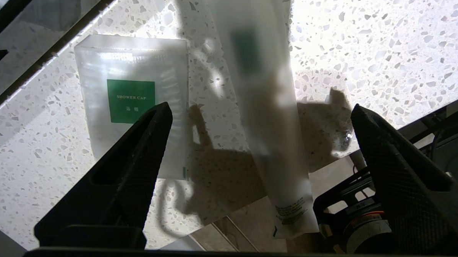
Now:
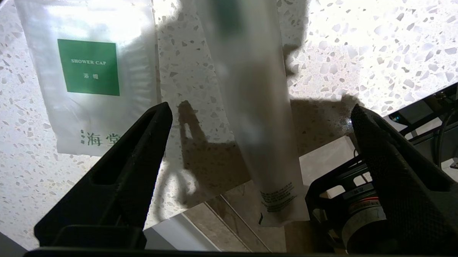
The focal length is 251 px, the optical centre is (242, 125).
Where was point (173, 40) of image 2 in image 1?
[202, 78]
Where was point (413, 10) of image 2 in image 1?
[398, 53]
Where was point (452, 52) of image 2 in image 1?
[432, 85]
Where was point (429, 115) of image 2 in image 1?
[423, 131]
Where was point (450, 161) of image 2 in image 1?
hidden
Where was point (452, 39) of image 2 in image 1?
[431, 75]
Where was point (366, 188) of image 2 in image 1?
[367, 202]
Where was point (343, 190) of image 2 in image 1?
[346, 205]
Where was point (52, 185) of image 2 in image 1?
hidden
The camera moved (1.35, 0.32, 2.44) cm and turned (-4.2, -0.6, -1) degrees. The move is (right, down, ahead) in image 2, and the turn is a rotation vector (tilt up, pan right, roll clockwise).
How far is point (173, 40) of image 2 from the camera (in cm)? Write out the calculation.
Match in image 1: (202, 78)
Lens distortion: small
Corrected for the turn = (202, 78) rotated by (4.2, 0.6, 1) degrees = (205, 58)
Shift in x = 205 − 173 = 32 px
Pixels from centre = 205 − 242 = -37 px
Depth = (focal length × move right − pixels from centre × move ahead) / shift = (251 × 1.35 − (-37) × 2.44) / 32 = (338.85 − (-90.28)) / 32 = 429.13 / 32 = 13.4 cm
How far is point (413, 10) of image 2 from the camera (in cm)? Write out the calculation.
Match in image 1: (398, 53)
Lens distortion: small
Corrected for the turn = (398, 53) rotated by (4.2, 0.6, 1) degrees = (407, 35)
Shift in y = 35 − 10 = 25 px
Pixels from centre = 35 − 125 = -90 px
Depth = (focal length × move down − pixels from centre × move ahead) / shift = (251 × 0.32 − (-90) × 2.44) / 25 = (80.32 − (-219.6)) / 25 = 299.92 / 25 = 12.0 cm
